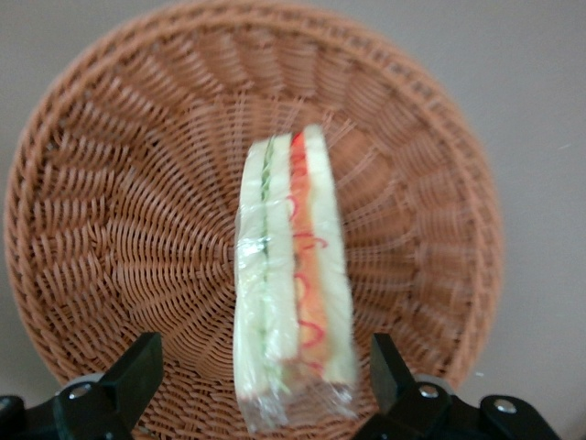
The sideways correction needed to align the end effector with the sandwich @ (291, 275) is 1.0cm to the right.
